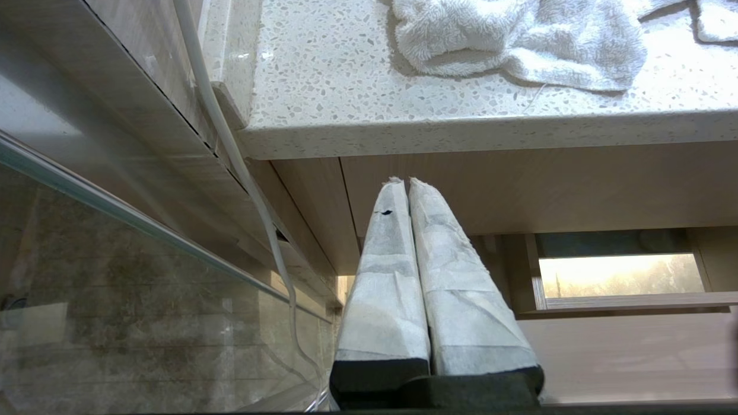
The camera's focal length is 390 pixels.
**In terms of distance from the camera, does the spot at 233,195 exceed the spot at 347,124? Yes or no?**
yes

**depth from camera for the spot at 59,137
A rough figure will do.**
0.14 m

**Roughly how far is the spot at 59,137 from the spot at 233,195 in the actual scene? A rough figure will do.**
0.11 m

